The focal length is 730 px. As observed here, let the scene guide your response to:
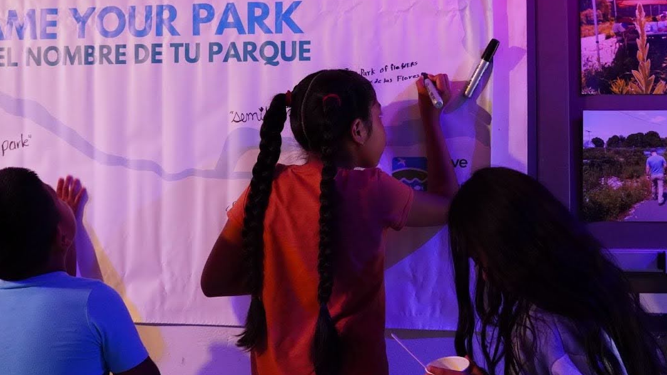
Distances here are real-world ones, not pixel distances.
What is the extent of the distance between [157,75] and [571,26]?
3.29 feet

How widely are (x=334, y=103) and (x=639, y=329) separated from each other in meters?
0.68

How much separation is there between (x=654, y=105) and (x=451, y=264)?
0.59 meters

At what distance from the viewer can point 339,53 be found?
68.1 inches

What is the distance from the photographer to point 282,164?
154 cm

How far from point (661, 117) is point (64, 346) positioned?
1.34 meters

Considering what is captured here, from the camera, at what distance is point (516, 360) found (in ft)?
3.66

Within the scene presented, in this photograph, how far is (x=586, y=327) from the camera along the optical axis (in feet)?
3.57

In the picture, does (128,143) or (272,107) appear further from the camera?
(128,143)

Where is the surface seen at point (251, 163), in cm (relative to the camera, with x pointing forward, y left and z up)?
(178, 20, 6)

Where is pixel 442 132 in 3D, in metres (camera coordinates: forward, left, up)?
(1.69, -0.25, 0.13)

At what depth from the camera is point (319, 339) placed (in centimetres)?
137

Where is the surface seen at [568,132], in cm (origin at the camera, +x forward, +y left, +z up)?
(167, -54, 13)

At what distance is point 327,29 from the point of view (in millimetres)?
1728

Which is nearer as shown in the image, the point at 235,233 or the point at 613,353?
the point at 613,353

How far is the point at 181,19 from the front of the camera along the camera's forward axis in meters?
1.79

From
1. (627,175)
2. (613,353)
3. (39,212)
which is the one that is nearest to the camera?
(613,353)

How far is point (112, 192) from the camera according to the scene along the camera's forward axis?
183cm

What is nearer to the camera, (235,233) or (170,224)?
(235,233)

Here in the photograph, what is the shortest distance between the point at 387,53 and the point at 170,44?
1.76 feet

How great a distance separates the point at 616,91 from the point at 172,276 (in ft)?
3.77

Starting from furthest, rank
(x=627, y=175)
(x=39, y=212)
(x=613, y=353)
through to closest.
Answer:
(x=627, y=175) > (x=39, y=212) > (x=613, y=353)

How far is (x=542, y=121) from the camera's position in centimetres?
169
